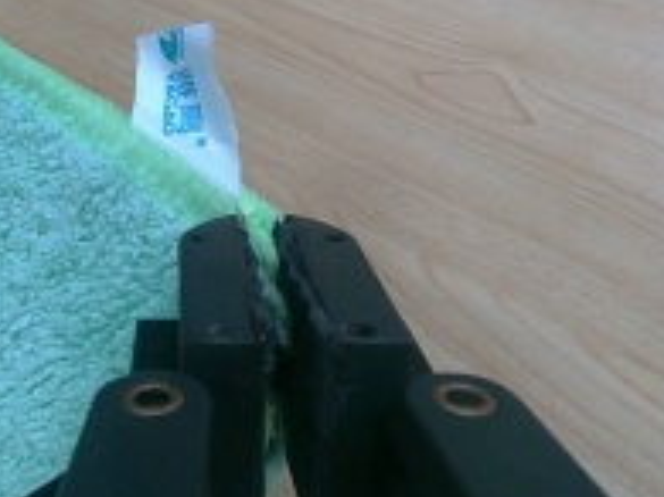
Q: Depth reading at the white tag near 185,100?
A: 11 centimeters.
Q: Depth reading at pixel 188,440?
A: 6 centimeters.
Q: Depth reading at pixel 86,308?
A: 9 centimeters.
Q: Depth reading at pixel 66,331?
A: 9 centimeters.
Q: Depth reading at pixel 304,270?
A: 9 centimeters.
